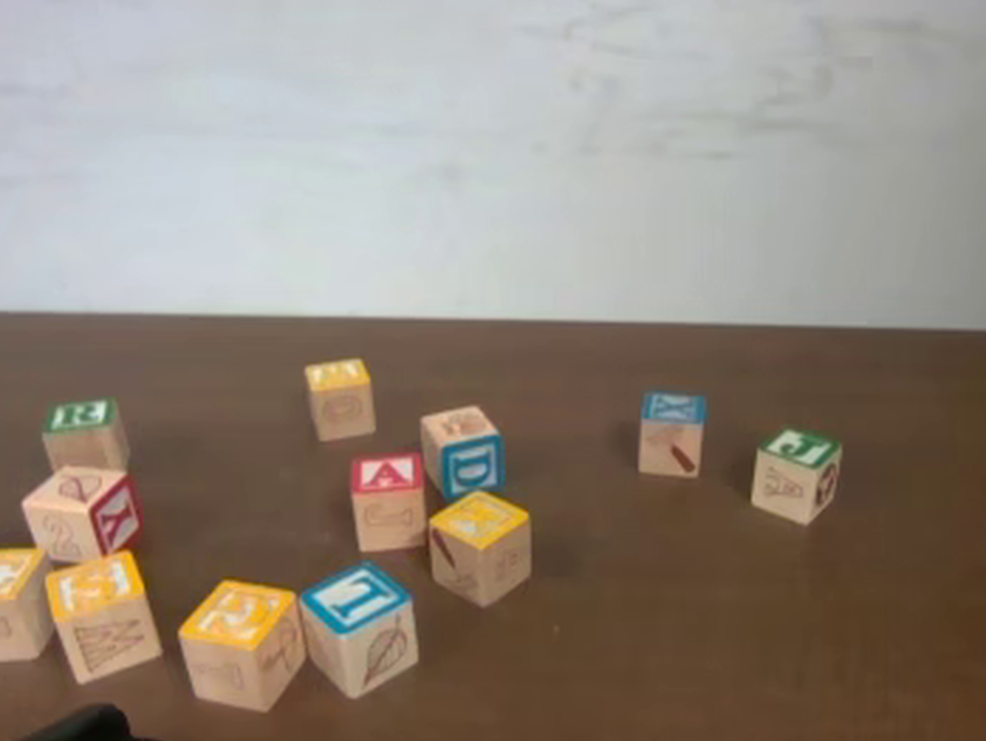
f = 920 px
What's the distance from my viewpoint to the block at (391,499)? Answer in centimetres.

40.4 cm.

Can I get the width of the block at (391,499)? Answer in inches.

1.2 in.

